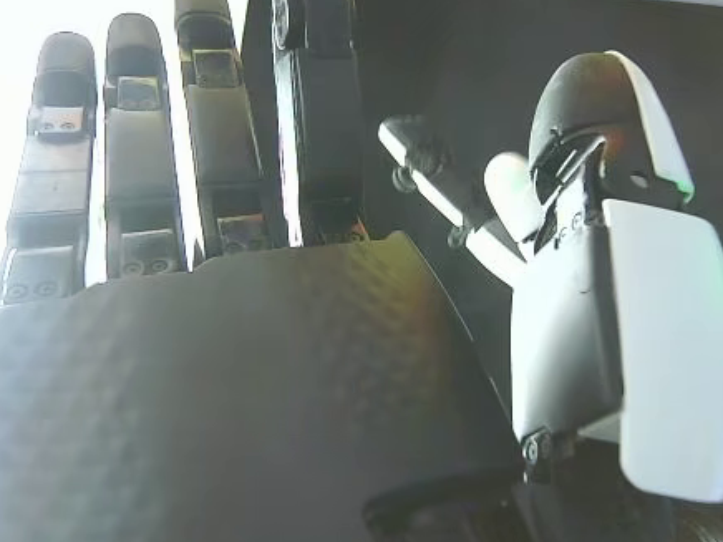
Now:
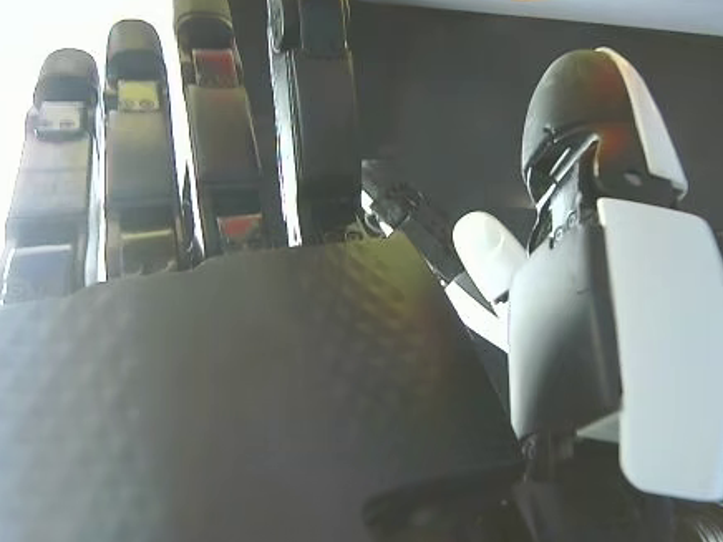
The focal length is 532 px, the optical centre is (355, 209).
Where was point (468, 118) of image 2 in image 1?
[500, 91]
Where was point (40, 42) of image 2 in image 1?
[98, 2]
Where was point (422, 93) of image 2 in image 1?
[455, 66]
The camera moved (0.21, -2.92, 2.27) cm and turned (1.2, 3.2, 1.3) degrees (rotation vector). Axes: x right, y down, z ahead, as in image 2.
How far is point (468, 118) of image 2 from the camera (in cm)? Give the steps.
Match in image 1: (500, 91)
Lens distortion: small
Corrected for the turn = (500, 91) rotated by (-1.2, -3.2, -1.3) degrees = (465, 101)
Parallax in y = 101 - 118 = -17 px
Pixels from centre = 101 - 209 = -108 px
Depth = (focal length * move down - pixels from centre * move ahead) / parallax = (532 * (-2.92) - (-108) * 2.27) / (-17) = (-1553.44 - (-245.16)) / (-17) = -1308.28 / (-17) = 77.0 cm
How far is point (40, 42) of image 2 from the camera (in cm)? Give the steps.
Match in image 1: (98, 2)
Lens distortion: too large to triangulate
Depth by eye ≈ 39.4 cm
